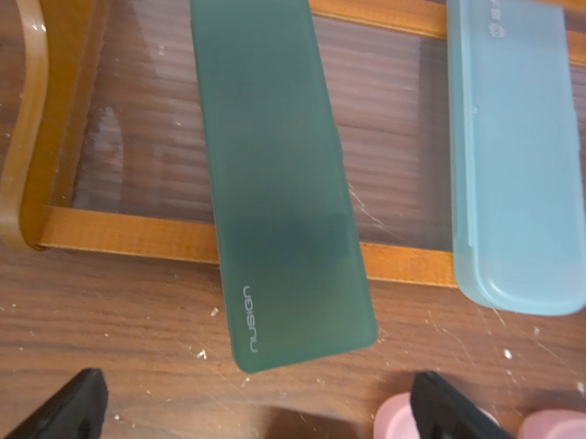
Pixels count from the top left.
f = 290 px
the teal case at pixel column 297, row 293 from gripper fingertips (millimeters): 46
